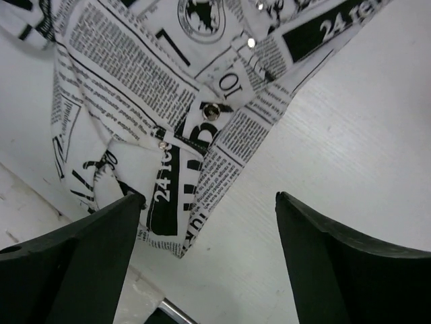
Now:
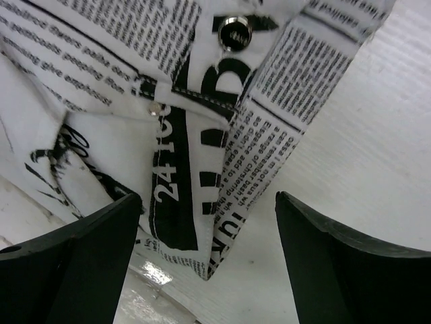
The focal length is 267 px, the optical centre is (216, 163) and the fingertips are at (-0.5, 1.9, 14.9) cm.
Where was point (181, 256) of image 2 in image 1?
[164, 241]
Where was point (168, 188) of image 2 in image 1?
[163, 193]
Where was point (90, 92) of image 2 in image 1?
[130, 131]
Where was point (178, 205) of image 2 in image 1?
[168, 204]
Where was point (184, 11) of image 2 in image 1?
[186, 96]
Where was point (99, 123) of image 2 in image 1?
[128, 149]
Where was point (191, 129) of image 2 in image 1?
[182, 158]
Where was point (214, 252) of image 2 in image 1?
[185, 239]
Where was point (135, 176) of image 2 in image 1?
[144, 184]
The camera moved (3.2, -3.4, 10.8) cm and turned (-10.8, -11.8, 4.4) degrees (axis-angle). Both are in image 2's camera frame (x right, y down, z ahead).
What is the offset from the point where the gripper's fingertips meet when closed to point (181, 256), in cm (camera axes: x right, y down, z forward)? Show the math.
Same point in image 1: (164, 241)
Lens distortion: small
Corrected for the turn = (164, 241) rotated by (10.8, 11.8, -4.4) degrees = (225, 189)
Shift in y = 189 − 256 = -67 px
Pixels from centre = 189 − 163 = 26 px
Depth = (focal length × move down − pixels from centre × move ahead) / shift = (267 × (-3.4) − 26 × 10.8) / (-67) = (-907.8 − 280.8) / (-67) = -1188.6 / (-67) = 17.7 cm
Right of the camera = (x − centre x) × depth / focal length = (181 − 216) × 17.7 / 267 = -2.3 cm
Down from the camera = (y − centre y) × depth / focal length = (256 − 163) × 17.7 / 267 = 6.2 cm
Offset = (right, down, depth) − fingertips = (-2.3, 6.2, 17.7) − (-0.5, 1.9, 14.9) = (-1.8, 4.3, 2.8) cm
Between the fingers? no
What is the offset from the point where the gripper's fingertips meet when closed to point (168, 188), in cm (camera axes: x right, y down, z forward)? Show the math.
Same point in image 1: (163, 193)
Lens distortion: small
Corrected for the turn = (163, 193) rotated by (10.8, 11.8, -4.4) degrees = (219, 144)
Shift in x = 219 − 168 = 51 px
Pixels from centre = 219 − 216 = 3 px
Depth = (focal length × move right − pixels from centre × move ahead) / shift = (267 × 3.2 − 3 × 10.8) / 51 = (854.4 − 32.4) / 51 = 822 / 51 = 16.1 cm
Right of the camera = (x − centre x) × depth / focal length = (168 − 216) × 16.1 / 267 = -2.9 cm
Down from the camera = (y − centre y) × depth / focal length = (188 − 163) × 16.1 / 267 = 1.5 cm
Offset = (right, down, depth) − fingertips = (-2.9, 1.5, 16.1) − (-0.5, 1.9, 14.9) = (-2.4, -0.4, 1.2) cm
Between the fingers? maybe
